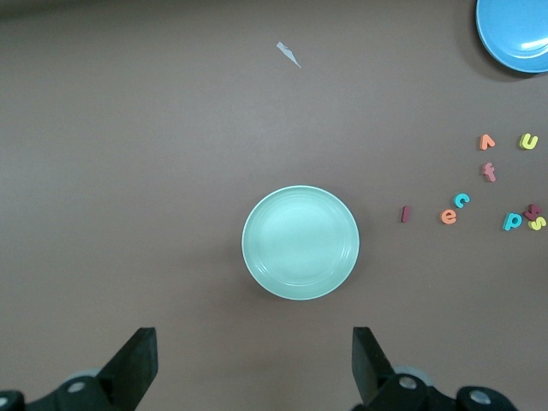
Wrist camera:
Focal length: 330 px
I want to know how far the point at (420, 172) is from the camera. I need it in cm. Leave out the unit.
57.0

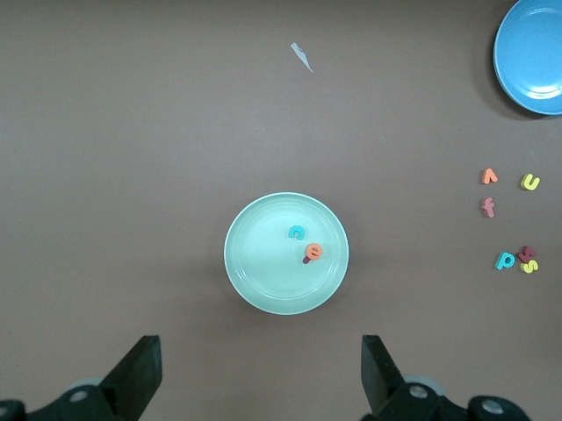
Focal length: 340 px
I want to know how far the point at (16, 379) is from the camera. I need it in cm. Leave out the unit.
56.5

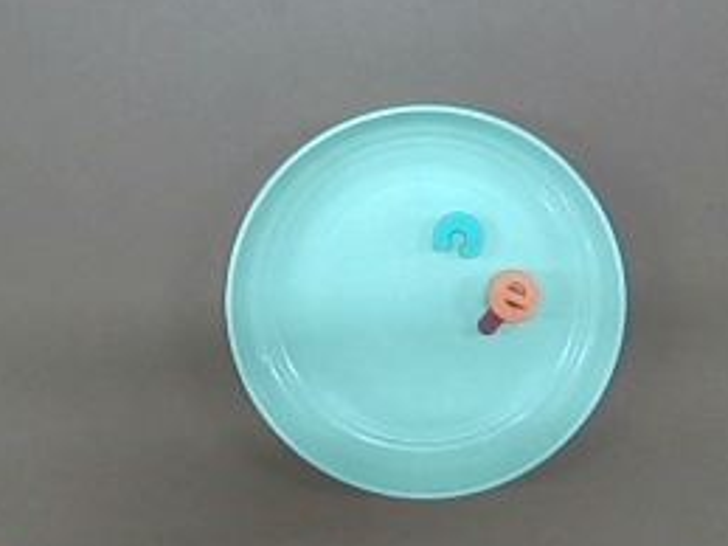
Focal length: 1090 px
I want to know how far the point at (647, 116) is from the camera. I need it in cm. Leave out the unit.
54.9

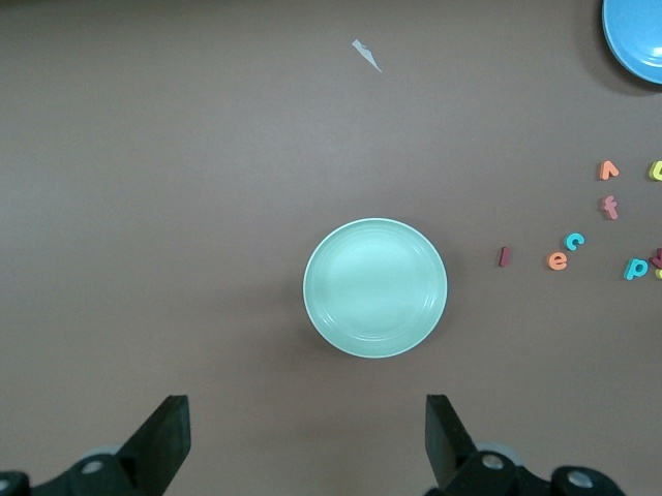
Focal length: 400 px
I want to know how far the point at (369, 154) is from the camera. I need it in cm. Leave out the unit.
55.2

